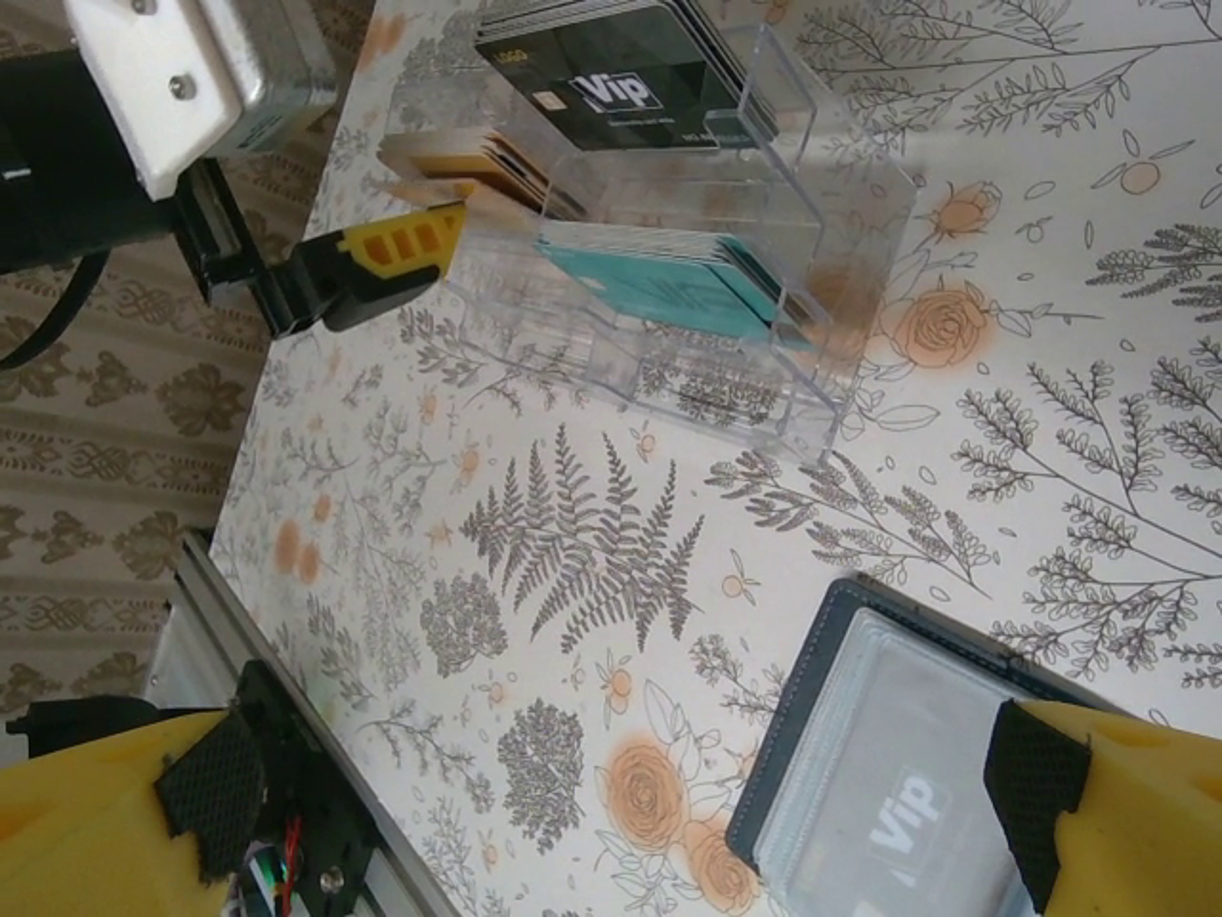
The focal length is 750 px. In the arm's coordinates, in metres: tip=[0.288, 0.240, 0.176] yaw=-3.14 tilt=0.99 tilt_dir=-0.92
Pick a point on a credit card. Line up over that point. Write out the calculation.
Credit card: pixel (898, 831)
Where the gripper would land: (1012, 698)
Error right in the image ~ -0.034 m
Error up in the image ~ -0.037 m
Image right, in the arm's axes = (cos(yaw), sin(yaw)) = (cos(-3.14), sin(-3.14)) = (-1.000, -0.002)
Image up, in the arm's axes = (-sin(yaw), cos(yaw)) = (0.002, -1.000)
Move = error right * image right + error up * image up = -0.034 * (-1.000, -0.002) + (-0.037) * (0.002, -1.000) = (0.034, 0.037) m
Target = tip + move = (0.288, 0.240) + (0.034, 0.037) = (0.322, 0.277) m
Length of the move = sqrt(0.034**2 + 0.037**2) = 0.050 m
Lined up before moving (within 0.02 m)? 0.050 >= 0.02, so no
